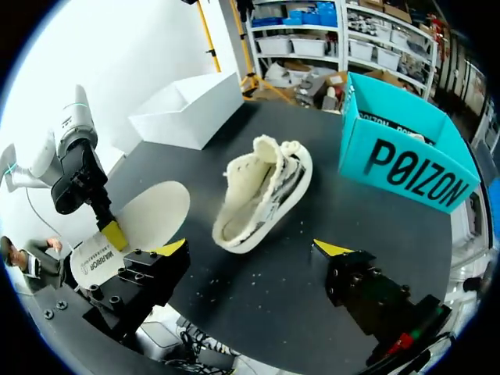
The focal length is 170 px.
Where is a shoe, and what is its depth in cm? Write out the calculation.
Location: (251, 199)
Opposite edges: (228, 164), (282, 216)
Span in pixels = sqrt((282 - 228)^2 + (216 - 164)^2) = 75 px
True span: about 13.2 cm
Depth = focal length * true span / span in pixels = 170 * 13.2 / 75 = 29.9 cm
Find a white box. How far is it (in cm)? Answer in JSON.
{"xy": [186, 112], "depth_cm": 37.5}
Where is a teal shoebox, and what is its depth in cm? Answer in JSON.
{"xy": [379, 142], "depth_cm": 21.7}
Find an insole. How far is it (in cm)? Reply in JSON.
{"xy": [242, 216], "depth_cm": 28.9}
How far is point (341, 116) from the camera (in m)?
0.456
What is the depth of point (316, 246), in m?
0.105
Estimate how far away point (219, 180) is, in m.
0.391
